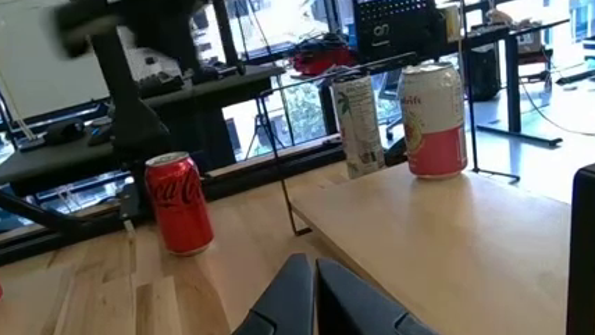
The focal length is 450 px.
Suppose the red cola can at <174, 175> and the pink can at <433, 110> trade spots. Would the red cola can at <174, 175> then be the one farther right in the image?
a. no
b. yes

b

If the picture were rotated 90 degrees to the left, would the red cola can at <174, 175> sit above or below the pink can at <433, 110>?
a. above
b. below

b

Scanning the photo from top to bottom, which of the red cola can at <174, 175> or the pink can at <433, 110> would you reach last?
a. the pink can
b. the red cola can

b

